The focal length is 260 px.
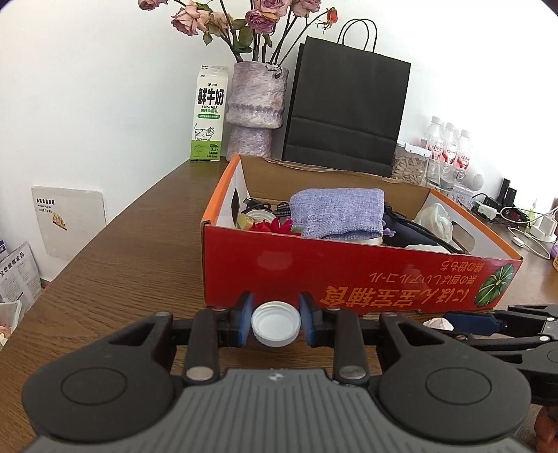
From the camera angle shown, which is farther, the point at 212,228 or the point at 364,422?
the point at 212,228

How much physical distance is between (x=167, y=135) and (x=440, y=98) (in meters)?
0.794

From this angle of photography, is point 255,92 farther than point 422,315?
Yes

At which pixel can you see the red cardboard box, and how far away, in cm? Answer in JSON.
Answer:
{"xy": [349, 272], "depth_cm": 17.4}

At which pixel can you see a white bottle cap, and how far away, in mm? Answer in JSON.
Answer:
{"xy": [276, 323], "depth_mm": 126}

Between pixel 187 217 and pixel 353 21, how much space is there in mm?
637

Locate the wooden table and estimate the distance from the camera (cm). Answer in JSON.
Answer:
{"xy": [133, 251], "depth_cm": 23.7}

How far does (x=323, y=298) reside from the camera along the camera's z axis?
7.33 inches

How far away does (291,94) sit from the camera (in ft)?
1.873

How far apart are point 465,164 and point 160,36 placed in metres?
0.951

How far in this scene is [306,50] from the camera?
0.464 meters

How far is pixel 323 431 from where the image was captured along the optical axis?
39 mm

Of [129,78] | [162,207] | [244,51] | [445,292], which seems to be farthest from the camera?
[129,78]

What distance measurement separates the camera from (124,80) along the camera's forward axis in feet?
1.831

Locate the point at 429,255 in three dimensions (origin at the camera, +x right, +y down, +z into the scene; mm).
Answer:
(114, 17, 171)

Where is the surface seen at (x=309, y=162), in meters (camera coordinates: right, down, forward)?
(0.072, -0.159, 0.567)

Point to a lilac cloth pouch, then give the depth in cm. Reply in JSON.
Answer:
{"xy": [337, 213], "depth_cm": 23.1}

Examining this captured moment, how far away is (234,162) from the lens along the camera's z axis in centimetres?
30.0

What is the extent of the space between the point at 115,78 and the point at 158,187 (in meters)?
0.486

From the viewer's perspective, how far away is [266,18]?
0.352 m

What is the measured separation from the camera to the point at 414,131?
24.75 inches
